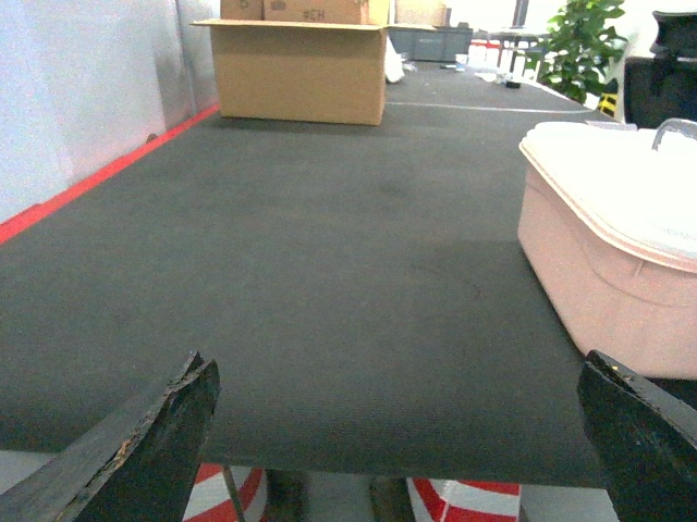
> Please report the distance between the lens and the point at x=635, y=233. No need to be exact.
32cm.
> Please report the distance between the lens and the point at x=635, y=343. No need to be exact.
37cm.
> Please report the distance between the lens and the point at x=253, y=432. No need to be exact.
36cm.
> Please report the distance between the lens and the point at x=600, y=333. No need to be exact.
38cm.
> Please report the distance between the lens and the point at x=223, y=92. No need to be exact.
119cm.
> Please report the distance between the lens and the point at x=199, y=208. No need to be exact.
71cm.
